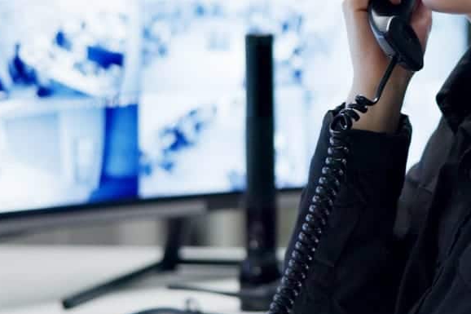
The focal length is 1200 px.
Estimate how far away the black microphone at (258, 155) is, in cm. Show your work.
Opposite edges: (260, 33), (258, 312)
Real size across the line of sight ≈ 40.2 cm
Size in the image = √((260 − 258)² + (312 − 33)²) = 279 px
Depth = focal length × real size ÷ size in the image = 1200 × 40.2 ÷ 279 = 172.9 cm
